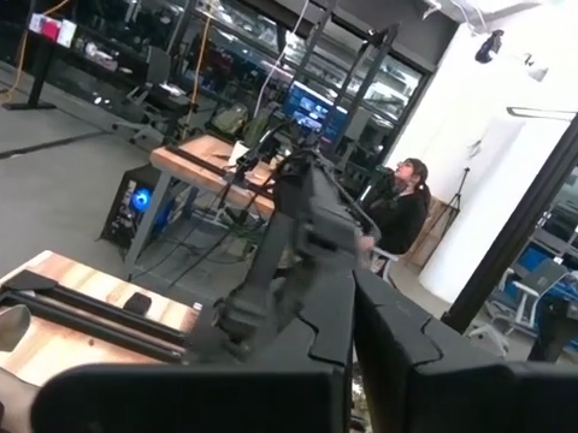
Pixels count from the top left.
The range from the camera to pixel (51, 185) is 10.2 ft.
The 3D distance between pixel (129, 313) and pixel (273, 57) comes to 11.9 ft.
Pixel (3, 257) is at a depth of 7.0 ft.
